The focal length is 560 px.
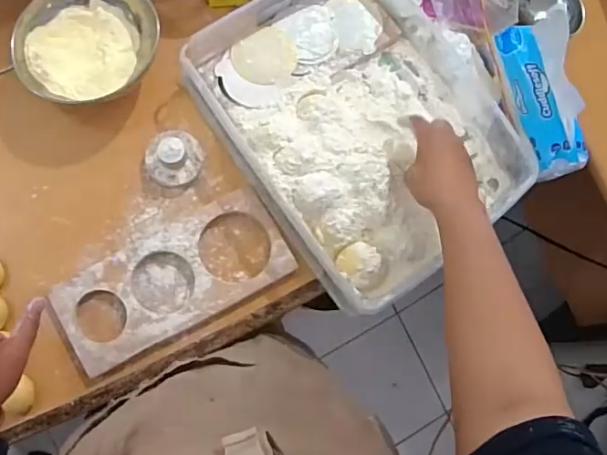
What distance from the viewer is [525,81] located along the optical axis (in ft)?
2.119

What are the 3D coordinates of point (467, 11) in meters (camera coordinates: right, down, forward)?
(0.228, -0.283, 0.692)

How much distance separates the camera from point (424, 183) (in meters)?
0.536

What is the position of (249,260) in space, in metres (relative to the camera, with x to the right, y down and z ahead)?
(-0.059, 0.036, 0.619)

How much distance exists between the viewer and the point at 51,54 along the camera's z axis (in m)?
0.592

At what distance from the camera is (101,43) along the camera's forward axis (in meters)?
0.610

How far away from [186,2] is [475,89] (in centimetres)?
39.0

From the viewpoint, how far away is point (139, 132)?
2.046ft

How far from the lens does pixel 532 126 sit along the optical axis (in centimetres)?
64.8

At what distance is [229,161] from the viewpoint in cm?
63.5

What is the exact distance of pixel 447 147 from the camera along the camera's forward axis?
55.1 cm

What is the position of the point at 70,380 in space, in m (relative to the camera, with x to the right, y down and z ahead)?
(-0.248, 0.170, 0.557)

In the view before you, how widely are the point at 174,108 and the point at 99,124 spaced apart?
91 mm

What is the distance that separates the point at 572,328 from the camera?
131.9cm

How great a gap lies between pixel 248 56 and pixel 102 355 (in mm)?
378
